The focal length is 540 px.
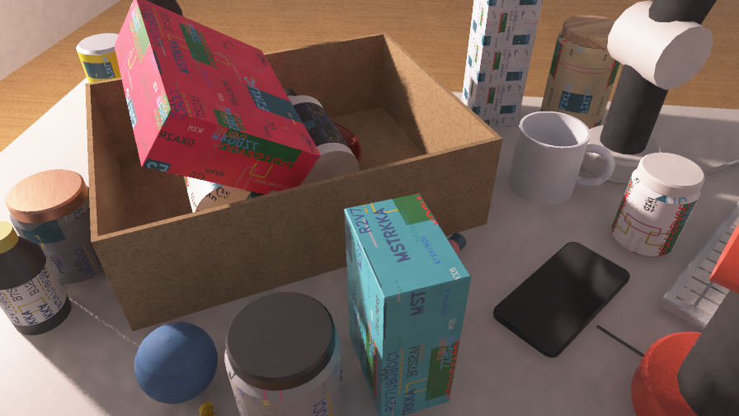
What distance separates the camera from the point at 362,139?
0.772m

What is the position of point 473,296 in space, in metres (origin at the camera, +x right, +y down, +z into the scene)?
(0.107, 0.091, 0.554)

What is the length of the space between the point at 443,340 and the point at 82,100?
2.447ft

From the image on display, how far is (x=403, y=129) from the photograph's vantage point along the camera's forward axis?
786mm

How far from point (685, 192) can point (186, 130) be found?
0.477m

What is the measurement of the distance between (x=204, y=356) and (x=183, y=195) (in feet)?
0.951

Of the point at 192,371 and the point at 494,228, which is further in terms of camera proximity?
the point at 494,228

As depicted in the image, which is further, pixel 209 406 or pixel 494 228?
pixel 494 228

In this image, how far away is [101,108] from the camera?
0.675m

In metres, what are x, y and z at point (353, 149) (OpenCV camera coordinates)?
(-0.021, -0.076, 0.705)

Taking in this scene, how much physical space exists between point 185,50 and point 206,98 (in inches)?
3.32

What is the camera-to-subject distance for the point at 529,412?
1.502ft

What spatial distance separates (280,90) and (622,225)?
0.406m

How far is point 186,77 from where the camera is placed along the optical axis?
48.6 cm

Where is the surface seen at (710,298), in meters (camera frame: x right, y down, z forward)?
(0.336, 0.089, 0.531)

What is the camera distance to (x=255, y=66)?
1.986 ft

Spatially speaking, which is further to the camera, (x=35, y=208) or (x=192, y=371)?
(x=35, y=208)

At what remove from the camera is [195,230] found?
479 mm

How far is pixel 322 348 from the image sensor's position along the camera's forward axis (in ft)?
1.244

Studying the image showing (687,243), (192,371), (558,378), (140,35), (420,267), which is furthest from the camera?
(687,243)

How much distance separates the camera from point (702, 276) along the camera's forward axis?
0.553 m

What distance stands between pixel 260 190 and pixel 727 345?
1.327 ft

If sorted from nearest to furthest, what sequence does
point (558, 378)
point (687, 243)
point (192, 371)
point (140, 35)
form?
1. point (192, 371)
2. point (558, 378)
3. point (140, 35)
4. point (687, 243)
